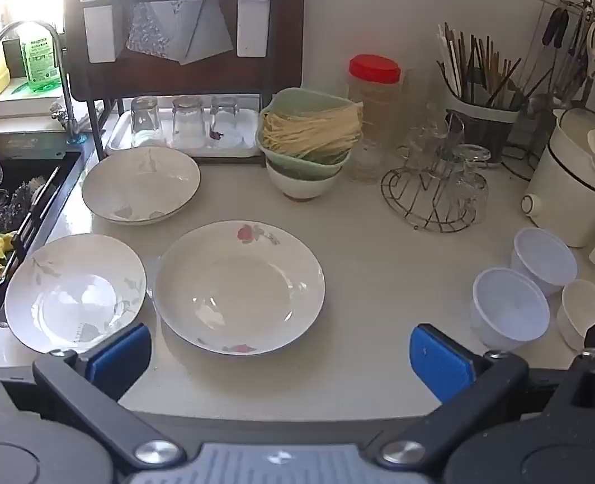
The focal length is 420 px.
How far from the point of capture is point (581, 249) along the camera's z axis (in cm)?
65.0

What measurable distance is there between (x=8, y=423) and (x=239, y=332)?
419mm

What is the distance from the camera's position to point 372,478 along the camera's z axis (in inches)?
2.15

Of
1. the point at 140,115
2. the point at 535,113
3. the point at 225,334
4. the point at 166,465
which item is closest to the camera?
the point at 166,465

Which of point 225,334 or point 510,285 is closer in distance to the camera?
point 225,334

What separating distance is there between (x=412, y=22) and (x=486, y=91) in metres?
0.186

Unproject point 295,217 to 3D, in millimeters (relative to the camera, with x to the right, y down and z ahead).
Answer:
(-3, -36, 623)

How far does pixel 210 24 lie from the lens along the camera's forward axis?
1.781 feet

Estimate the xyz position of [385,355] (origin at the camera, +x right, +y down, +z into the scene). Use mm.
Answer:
(103, 133, 475)

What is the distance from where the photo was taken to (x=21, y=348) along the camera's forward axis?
1.348 ft

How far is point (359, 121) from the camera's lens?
0.549m

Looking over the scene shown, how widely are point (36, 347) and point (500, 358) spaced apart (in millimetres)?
458

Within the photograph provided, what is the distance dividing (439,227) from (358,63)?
30.9 centimetres

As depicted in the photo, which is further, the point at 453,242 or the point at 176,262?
the point at 453,242

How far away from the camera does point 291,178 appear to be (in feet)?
1.915

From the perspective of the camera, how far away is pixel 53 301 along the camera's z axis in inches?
18.31

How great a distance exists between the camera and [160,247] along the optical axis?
1.817 ft

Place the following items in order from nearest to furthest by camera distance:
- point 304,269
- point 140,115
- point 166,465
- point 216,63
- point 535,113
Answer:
point 166,465, point 304,269, point 216,63, point 140,115, point 535,113

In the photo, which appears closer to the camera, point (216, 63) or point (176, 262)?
point (176, 262)

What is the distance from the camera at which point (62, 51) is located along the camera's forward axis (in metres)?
0.587

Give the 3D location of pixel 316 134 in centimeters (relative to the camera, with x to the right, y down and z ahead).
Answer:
(2.6, -14.9, 57.0)

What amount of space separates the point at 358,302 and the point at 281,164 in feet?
0.726

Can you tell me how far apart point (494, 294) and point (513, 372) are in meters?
0.496
